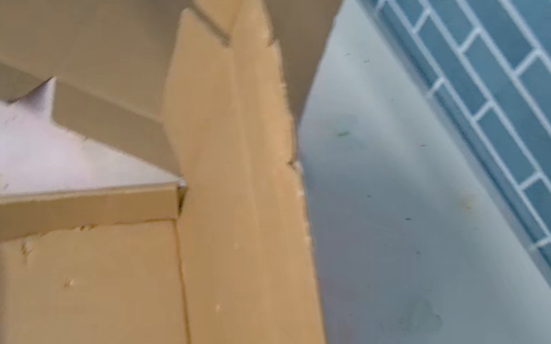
How far from the camera would you say the spot at x=482, y=90 is, in millimeters? Just the number.
519

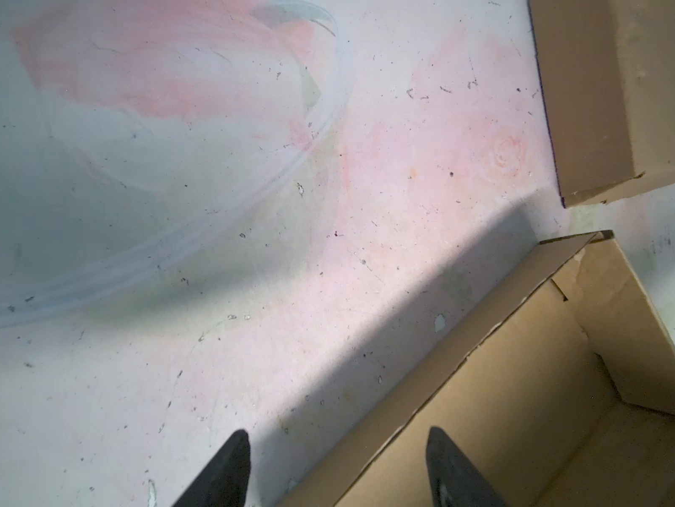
How far from the camera would you say the spot at x=258, y=123 is, in millimeters? Just the number.
192

